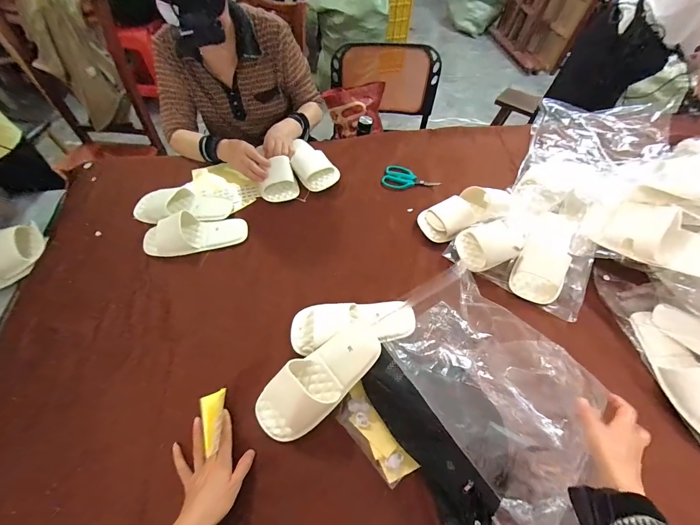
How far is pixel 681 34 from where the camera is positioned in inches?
38.80

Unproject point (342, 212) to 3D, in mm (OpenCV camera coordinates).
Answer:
(-18, -128, 798)

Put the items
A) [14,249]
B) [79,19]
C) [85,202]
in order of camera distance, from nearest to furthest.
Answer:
[14,249] < [85,202] < [79,19]

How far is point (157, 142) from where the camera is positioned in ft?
4.543

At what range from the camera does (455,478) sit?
0.466 m

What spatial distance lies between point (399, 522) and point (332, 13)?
2358 millimetres

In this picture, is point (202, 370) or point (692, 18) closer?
point (202, 370)

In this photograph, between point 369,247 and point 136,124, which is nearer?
point 369,247

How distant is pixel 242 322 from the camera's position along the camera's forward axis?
2.329 ft

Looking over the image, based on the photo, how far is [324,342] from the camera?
55.5cm

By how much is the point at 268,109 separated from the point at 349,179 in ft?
1.227

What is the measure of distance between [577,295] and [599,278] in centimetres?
7.7

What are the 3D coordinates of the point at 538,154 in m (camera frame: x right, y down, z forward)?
(0.530, -0.305, 0.877)

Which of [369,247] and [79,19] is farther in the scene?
[79,19]

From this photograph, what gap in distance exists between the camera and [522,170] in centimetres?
83.4

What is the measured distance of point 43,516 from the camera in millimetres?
579

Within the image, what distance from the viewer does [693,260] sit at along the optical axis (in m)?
0.599

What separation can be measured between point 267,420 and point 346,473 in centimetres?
15.2

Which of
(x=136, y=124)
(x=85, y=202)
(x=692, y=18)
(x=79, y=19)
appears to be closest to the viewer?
(x=85, y=202)

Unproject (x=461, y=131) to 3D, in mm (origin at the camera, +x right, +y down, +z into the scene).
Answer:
(330, -389, 927)

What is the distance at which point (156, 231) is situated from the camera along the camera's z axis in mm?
703

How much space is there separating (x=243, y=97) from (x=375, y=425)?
928 millimetres

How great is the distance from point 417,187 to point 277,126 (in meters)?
0.410
